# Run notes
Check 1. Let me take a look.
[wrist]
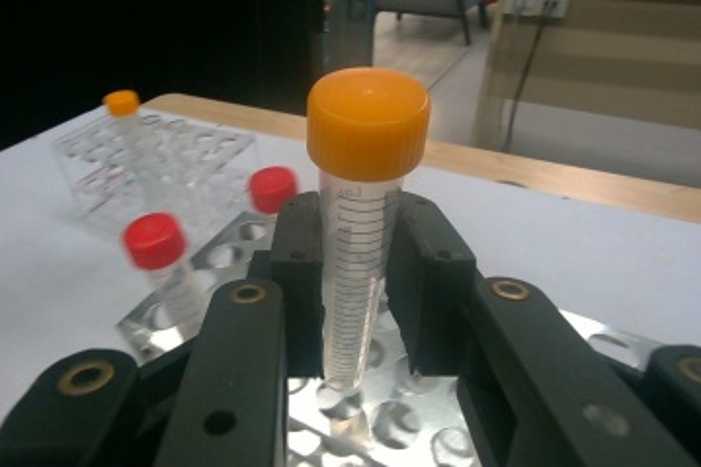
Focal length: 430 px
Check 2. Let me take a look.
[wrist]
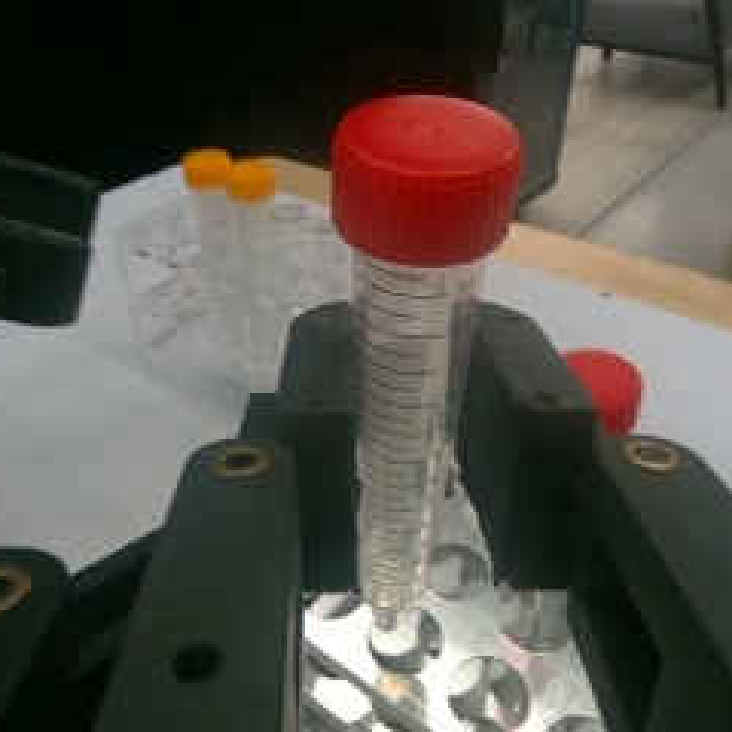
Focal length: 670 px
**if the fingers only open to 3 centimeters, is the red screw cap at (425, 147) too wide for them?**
no

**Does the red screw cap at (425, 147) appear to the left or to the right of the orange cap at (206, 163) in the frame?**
right

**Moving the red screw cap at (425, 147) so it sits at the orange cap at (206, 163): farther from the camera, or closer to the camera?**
farther

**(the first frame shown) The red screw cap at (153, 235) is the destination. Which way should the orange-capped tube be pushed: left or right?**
left

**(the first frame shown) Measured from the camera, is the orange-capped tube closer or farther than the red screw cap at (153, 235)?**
closer

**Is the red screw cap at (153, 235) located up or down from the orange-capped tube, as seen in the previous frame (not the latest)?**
down

